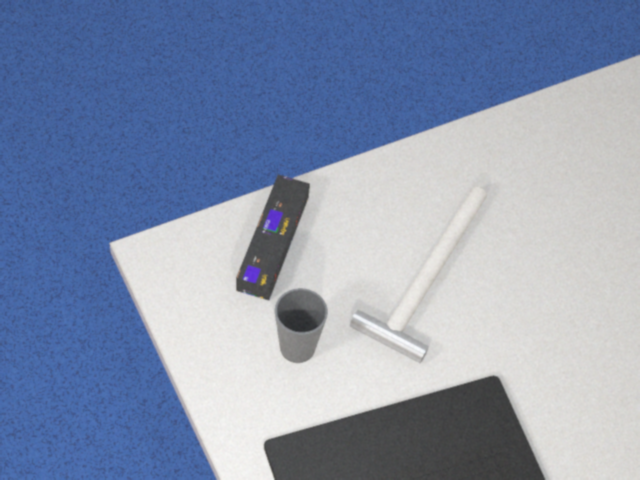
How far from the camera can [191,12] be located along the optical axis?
3410mm

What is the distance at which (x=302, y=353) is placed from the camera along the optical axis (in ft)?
6.01

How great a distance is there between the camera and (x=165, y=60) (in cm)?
332.1

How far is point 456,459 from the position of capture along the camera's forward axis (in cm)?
178.5

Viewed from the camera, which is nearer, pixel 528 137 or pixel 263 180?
pixel 528 137

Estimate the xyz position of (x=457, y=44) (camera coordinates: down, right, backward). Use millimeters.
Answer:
(-486, 342, -3407)

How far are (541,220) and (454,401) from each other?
13.36 inches

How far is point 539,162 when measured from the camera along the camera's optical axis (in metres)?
2.07

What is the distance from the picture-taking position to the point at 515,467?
1.78 metres

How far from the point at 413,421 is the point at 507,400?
0.13m

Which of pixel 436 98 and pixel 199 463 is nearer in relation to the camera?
pixel 199 463

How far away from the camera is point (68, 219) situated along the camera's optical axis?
305.4 centimetres

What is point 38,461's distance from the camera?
2.74 metres

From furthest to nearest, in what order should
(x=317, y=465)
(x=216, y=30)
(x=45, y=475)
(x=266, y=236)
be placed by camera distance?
1. (x=216, y=30)
2. (x=45, y=475)
3. (x=266, y=236)
4. (x=317, y=465)

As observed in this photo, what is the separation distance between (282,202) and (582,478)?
0.56 metres

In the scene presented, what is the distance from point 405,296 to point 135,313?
115.3cm

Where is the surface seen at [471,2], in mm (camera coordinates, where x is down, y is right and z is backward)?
(-605, 386, -3487)
